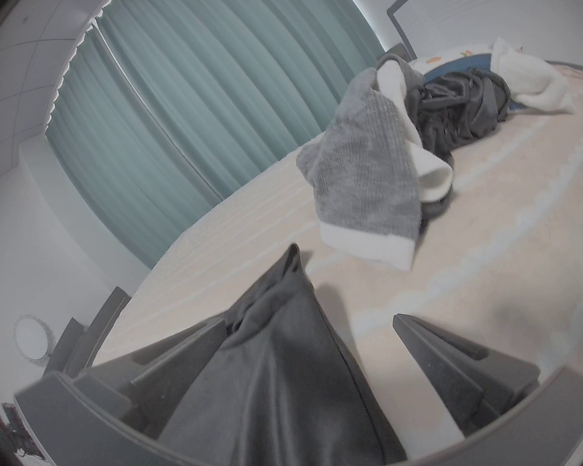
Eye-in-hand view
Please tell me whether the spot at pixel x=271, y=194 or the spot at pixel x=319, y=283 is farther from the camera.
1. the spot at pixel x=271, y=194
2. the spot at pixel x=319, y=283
1
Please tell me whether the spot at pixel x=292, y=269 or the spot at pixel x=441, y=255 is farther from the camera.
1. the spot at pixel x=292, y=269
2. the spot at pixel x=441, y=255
1
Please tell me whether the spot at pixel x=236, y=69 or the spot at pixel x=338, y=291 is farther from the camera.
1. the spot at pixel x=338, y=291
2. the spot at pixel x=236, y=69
2
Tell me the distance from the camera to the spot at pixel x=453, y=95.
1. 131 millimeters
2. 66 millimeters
1
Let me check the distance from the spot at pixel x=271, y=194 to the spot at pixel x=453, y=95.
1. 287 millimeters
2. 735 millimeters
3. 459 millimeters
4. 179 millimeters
3
